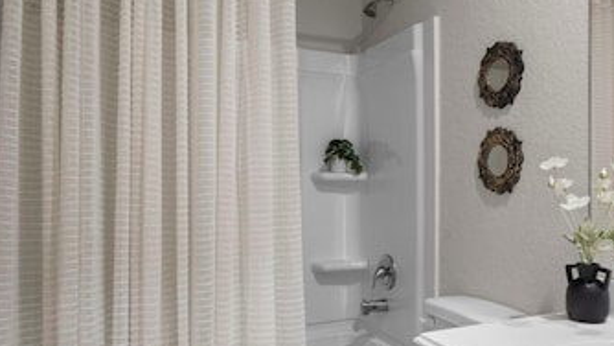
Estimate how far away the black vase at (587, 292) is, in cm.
121.2
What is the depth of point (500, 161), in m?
1.731
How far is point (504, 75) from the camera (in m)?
1.726
